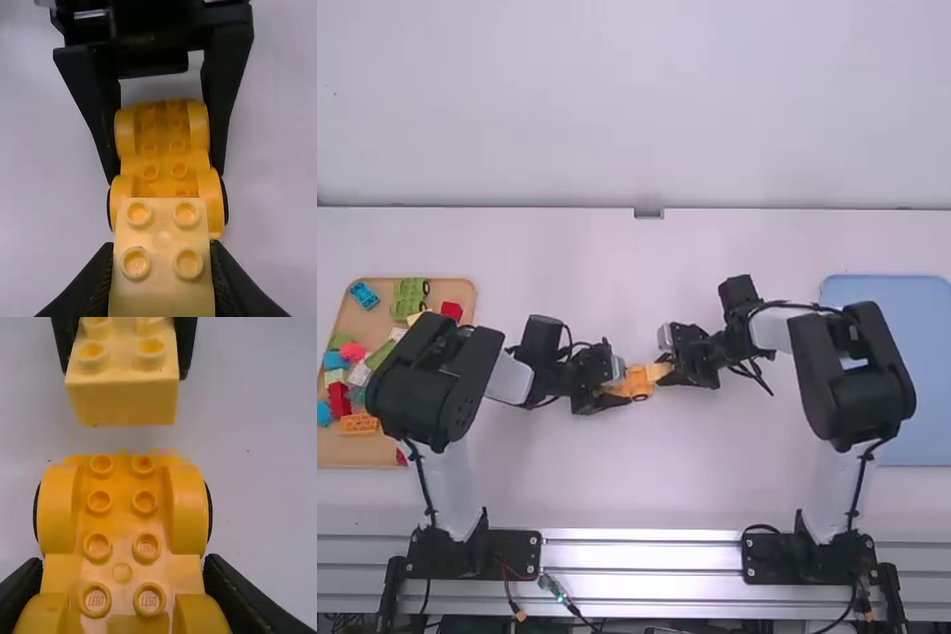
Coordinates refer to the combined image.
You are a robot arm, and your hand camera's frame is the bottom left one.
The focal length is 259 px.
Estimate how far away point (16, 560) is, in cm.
10.6
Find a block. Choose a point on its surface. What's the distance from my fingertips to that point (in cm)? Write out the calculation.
Where the fingertips would meet: pixel (123, 571), depth ~ 9.5 cm
Block: pixel (123, 395), depth ~ 7.6 cm
Forward = object depth - fingertip depth = 7.6 - 9.5 = -1.9 cm
Right of the fingertips ~ 0.0 cm
Down from the fingertips ~ -5.9 cm
Total distance = sqrt(forward**2 + right**2 + down**2) = sqrt((-1.9)**2 + 0.0**2 + (-5.9)**2) = 6.2 cm
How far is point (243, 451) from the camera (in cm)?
13.3
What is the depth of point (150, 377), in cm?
7.1
